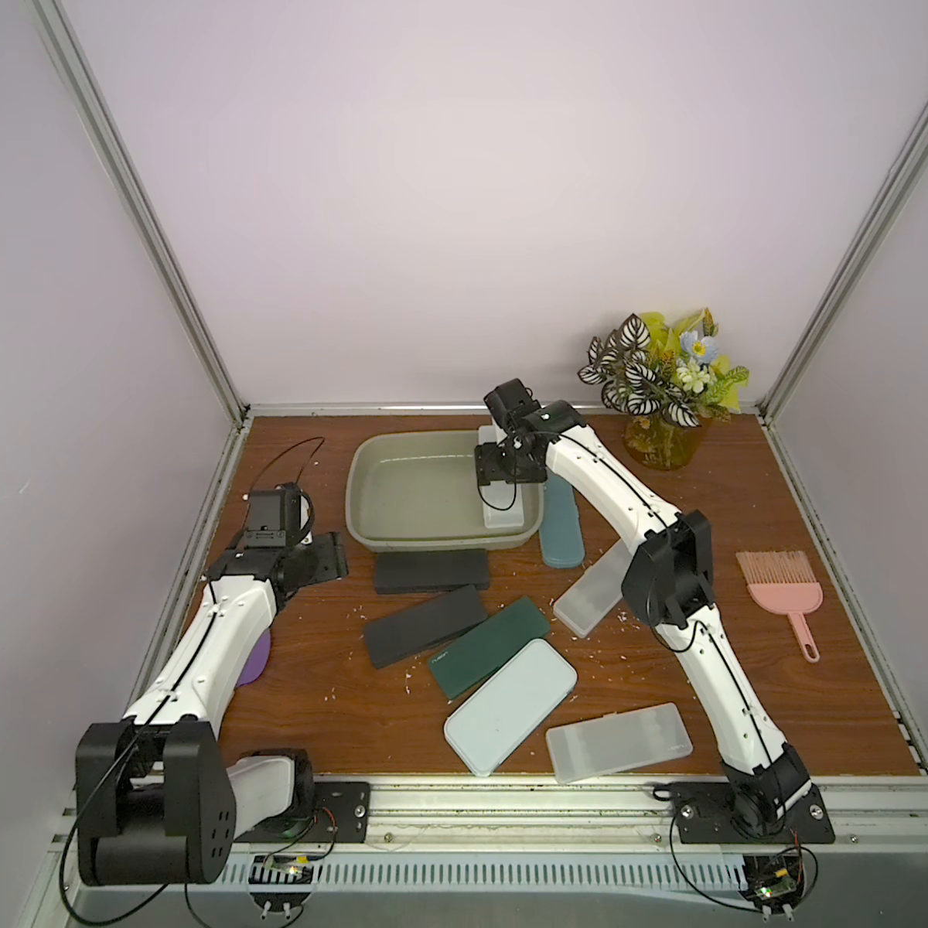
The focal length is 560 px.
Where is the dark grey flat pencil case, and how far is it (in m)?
(424, 571), 0.987 m
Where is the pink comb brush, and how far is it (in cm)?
(779, 582), 96.3 cm
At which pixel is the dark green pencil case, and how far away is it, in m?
(488, 645), 0.884 m
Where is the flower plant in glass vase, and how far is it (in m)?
(670, 387), 0.921 m
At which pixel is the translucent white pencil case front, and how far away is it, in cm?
(627, 738), 79.9 cm
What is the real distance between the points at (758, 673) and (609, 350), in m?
0.571
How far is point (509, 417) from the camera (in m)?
0.813
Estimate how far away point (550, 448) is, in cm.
72.6
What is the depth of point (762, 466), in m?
1.149
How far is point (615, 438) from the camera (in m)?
1.188
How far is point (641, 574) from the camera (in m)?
0.633
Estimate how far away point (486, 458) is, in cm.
90.2
